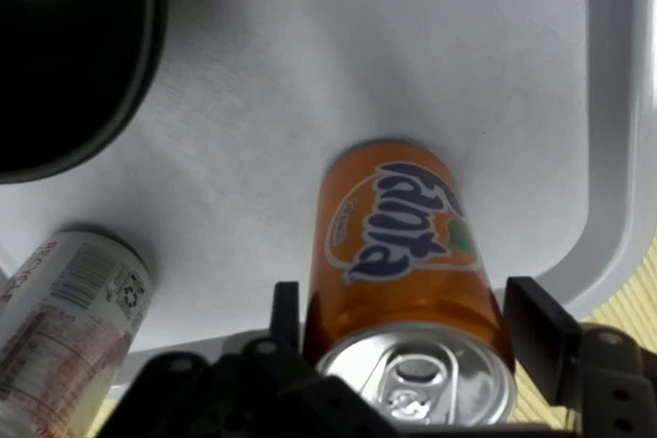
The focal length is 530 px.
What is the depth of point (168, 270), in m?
0.25
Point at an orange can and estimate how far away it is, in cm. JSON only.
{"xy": [404, 331], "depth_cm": 13.0}
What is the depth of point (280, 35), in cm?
18.7
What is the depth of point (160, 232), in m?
0.24
